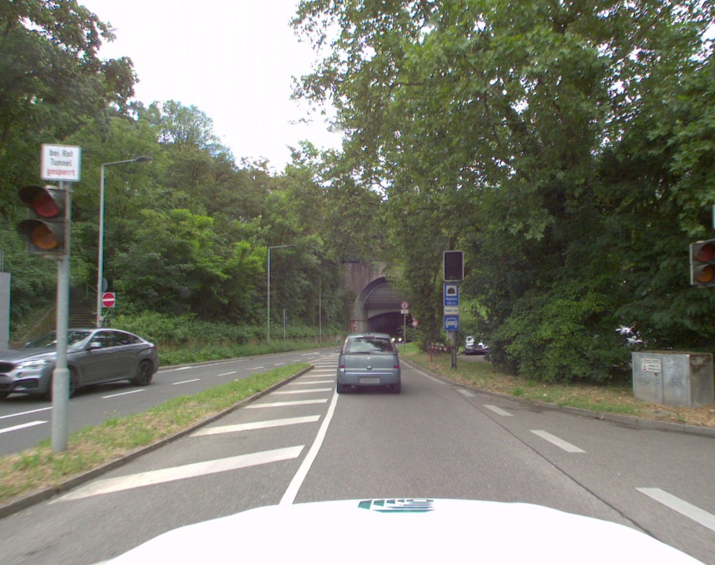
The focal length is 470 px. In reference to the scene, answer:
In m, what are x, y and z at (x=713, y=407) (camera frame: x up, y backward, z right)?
(-2.25, -7.92, 6.53)

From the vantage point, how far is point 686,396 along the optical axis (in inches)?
321

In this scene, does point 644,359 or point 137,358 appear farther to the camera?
point 137,358

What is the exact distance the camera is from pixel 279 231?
161 ft

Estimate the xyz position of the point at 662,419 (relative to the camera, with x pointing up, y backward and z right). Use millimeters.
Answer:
(-2359, -7593, 5338)

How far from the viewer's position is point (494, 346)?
1379cm

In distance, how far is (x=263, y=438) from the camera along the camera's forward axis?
6722mm

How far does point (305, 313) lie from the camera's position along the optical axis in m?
53.6

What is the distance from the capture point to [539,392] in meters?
10.7

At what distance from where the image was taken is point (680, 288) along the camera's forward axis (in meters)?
9.50

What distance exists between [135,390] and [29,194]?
8686mm

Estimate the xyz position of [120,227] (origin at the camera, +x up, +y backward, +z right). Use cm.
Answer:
(328, -3086, -1482)

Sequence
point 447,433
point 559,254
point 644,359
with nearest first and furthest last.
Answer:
point 447,433 → point 644,359 → point 559,254

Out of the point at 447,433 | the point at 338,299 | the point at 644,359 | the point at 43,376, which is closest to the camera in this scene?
the point at 447,433

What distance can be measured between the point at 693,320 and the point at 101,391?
14.2m

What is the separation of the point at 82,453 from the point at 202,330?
75.7ft

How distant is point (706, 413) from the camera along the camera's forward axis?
7672 millimetres

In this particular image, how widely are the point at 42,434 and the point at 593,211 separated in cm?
1209

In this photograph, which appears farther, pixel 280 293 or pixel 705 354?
pixel 280 293

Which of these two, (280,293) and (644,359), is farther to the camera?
(280,293)

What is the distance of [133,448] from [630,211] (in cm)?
1103

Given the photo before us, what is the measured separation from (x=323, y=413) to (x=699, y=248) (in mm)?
7357

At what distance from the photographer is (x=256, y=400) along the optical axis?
10747 millimetres
